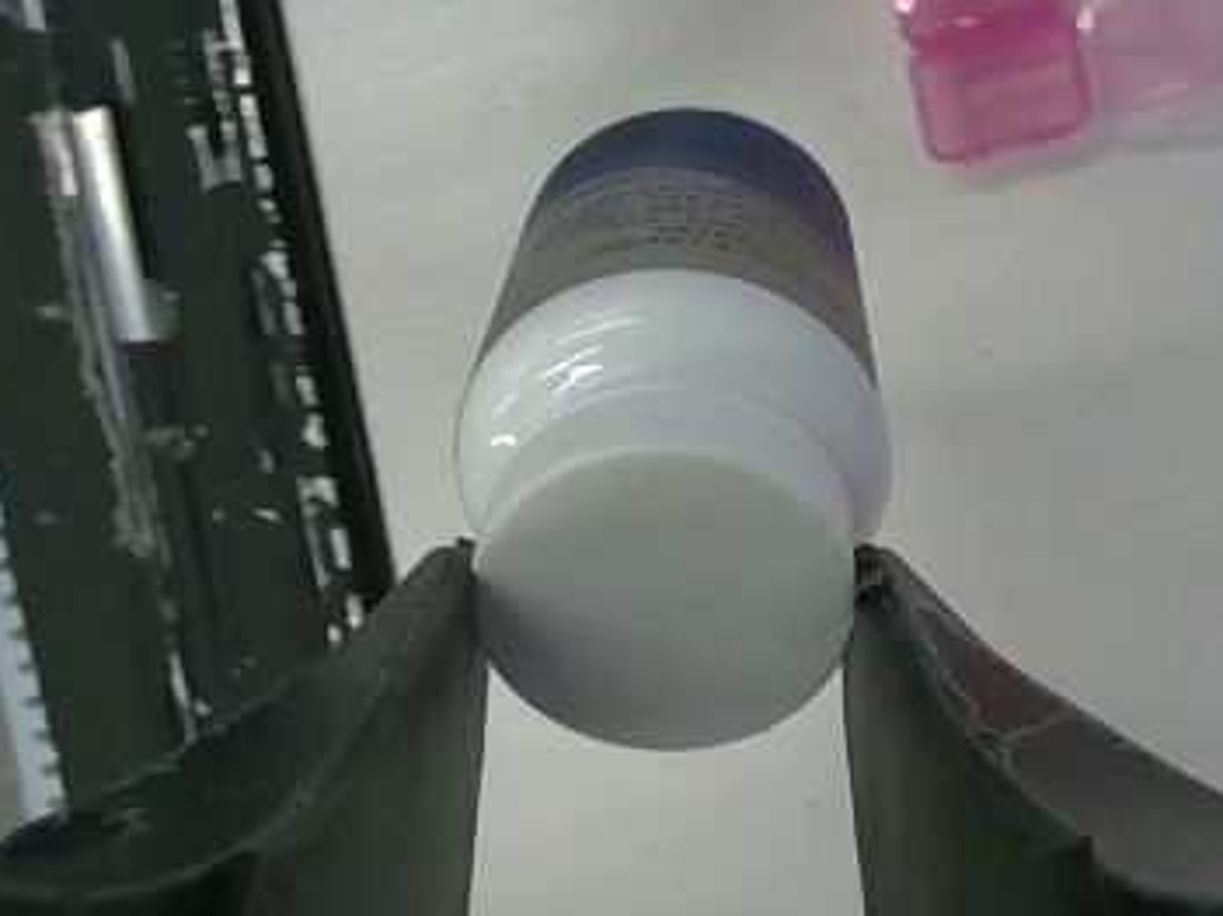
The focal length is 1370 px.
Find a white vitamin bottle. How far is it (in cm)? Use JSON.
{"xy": [674, 426], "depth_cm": 12.8}
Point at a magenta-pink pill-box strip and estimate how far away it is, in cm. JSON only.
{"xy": [1015, 67], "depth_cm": 31.4}
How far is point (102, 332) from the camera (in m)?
0.40
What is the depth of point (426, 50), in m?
0.37
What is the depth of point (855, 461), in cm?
14.7
